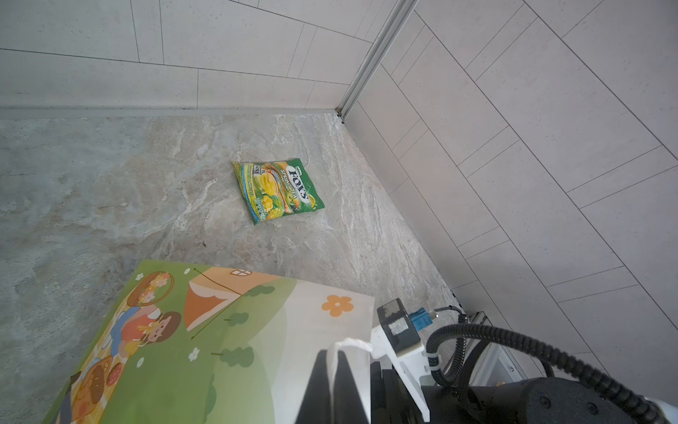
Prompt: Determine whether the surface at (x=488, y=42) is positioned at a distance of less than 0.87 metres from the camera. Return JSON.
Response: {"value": true}

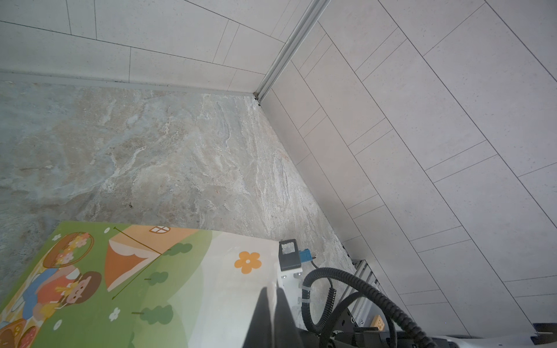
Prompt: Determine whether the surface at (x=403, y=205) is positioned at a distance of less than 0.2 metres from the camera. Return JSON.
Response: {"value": false}

